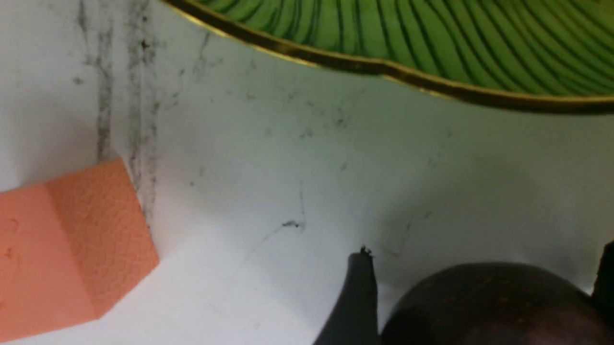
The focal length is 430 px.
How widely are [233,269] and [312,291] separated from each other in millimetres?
26

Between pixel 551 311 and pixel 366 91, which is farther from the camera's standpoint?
pixel 366 91

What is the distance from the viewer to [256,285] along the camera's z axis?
13.8 cm

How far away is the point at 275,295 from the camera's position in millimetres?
138

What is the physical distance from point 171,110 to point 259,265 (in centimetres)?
5.4

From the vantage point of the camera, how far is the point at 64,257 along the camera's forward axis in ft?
0.33

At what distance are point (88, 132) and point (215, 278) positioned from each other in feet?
0.19

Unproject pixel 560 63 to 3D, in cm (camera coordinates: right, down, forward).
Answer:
(5.3, -2.6, 9.6)

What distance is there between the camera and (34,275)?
102 millimetres

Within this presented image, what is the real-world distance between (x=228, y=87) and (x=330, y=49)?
0.145ft

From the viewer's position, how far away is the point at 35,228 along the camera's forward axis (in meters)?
0.10

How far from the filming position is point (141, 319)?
0.468 ft

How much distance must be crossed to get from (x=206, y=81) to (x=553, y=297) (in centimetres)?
10.5

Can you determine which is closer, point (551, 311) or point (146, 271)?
point (551, 311)

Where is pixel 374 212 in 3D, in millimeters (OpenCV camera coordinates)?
(18, 10, 130)

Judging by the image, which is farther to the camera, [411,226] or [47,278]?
[411,226]

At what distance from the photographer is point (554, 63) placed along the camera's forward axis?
0.10m

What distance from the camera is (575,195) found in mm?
125

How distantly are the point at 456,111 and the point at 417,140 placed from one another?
0.044 feet

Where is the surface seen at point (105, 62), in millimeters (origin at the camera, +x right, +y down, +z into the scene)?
(-62, -35, 128)

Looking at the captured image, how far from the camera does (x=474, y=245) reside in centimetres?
13.0
